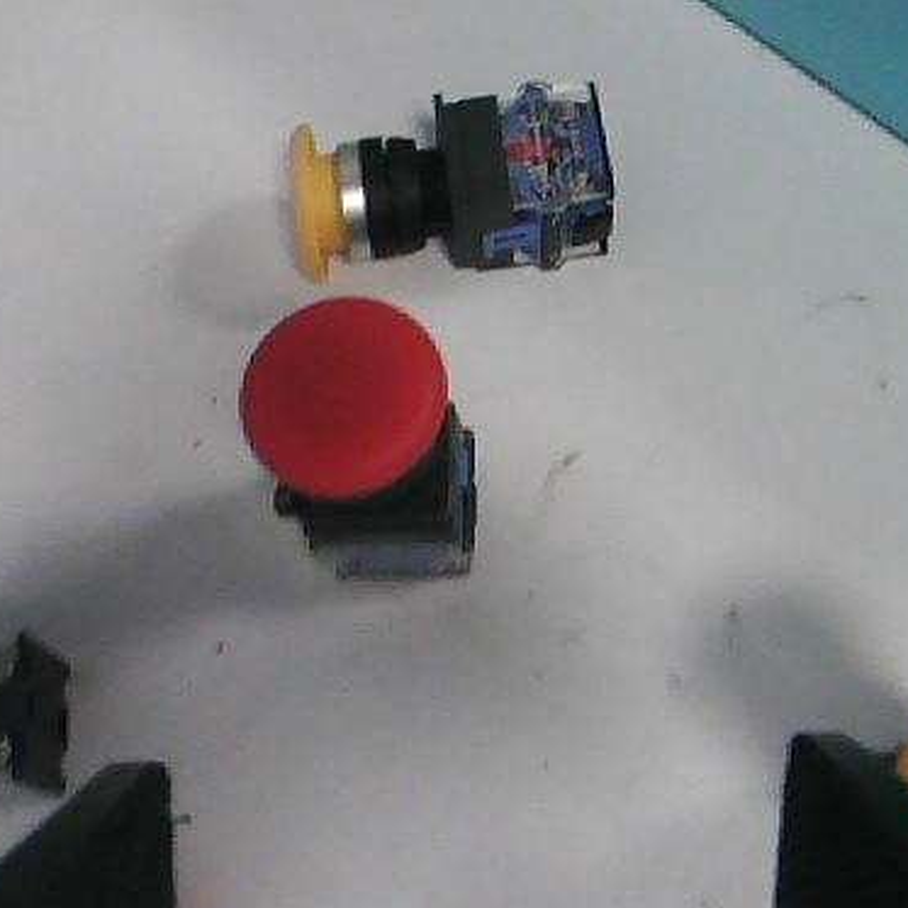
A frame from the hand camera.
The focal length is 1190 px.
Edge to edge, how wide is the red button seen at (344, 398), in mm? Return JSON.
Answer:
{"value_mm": 36}
